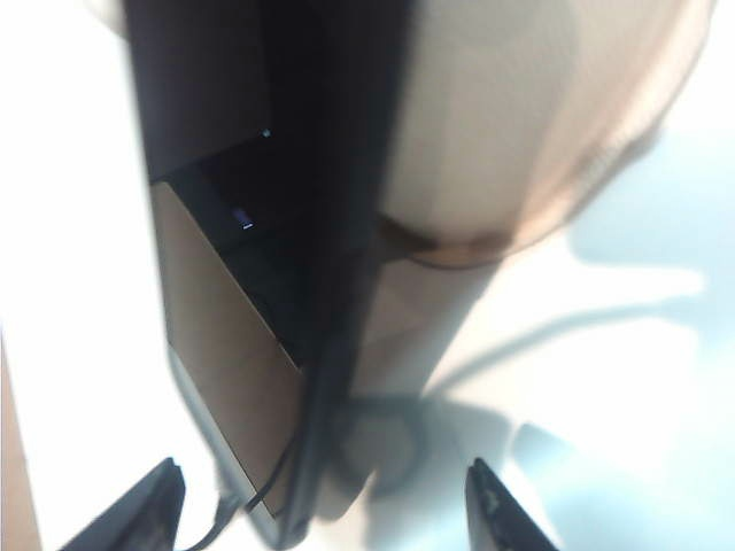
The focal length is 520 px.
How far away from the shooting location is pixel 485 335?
131 mm

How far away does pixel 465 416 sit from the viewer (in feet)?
0.442

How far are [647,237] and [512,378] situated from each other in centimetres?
4.4

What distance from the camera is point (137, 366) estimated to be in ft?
0.814

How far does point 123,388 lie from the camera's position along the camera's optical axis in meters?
0.257

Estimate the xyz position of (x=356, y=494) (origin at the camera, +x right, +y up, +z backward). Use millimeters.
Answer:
(-5, -67, -159)

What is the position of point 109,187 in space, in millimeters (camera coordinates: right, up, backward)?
(-134, 44, -265)

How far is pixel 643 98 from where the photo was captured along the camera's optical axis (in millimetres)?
102

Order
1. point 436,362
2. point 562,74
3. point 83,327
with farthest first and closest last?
point 83,327 → point 436,362 → point 562,74

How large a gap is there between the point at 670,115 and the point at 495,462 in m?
0.087

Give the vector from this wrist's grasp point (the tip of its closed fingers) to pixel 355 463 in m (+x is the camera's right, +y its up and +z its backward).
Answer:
(0.003, -0.021, -0.064)

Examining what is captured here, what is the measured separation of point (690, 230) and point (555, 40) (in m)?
0.047

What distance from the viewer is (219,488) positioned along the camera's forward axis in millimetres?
204

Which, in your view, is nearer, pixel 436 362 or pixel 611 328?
pixel 611 328

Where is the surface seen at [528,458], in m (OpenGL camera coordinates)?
(0.037, -0.044, -0.124)

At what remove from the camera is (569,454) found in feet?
0.386

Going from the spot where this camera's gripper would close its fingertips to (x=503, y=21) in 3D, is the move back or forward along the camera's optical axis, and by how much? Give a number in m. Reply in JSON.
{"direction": "back", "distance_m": 0.019}

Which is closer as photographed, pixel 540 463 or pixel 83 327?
pixel 540 463

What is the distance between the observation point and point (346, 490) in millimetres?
162

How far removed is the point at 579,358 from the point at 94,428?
26.1cm

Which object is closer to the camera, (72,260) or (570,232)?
(570,232)

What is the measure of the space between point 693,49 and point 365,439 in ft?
0.412

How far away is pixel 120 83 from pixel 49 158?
0.324 ft

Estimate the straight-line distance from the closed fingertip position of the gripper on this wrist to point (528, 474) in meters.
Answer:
0.054

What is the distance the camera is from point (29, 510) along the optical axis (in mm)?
337

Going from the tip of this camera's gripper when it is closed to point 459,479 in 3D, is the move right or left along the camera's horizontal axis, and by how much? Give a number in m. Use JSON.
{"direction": "right", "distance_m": 0.031}

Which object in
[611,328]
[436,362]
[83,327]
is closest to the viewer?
[611,328]
